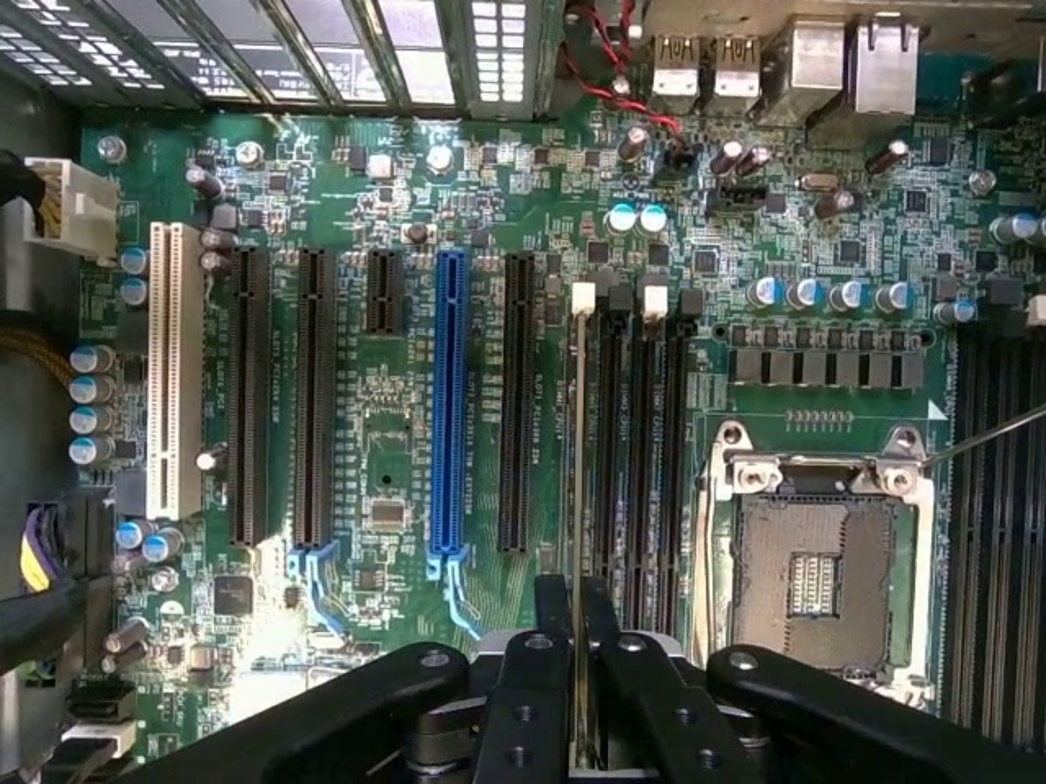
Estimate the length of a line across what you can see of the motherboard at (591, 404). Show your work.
Physical size ≈ 27.0 cm
Endpoints: (78, 437), (953, 382)
Apparent size = √((953 − 78)² + (437 − 382)²) = 877 px
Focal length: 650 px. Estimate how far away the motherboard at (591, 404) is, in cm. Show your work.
Depth = focal length × physical size / apparent size = 650 × 27.0 / 877 = 20.0 cm
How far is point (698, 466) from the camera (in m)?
0.20
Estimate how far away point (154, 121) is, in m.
0.20
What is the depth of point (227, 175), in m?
0.20
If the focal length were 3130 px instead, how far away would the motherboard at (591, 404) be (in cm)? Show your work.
Depth = focal length × physical size / apparent size = 3130 × 27.0 / 877 = 96.4 cm
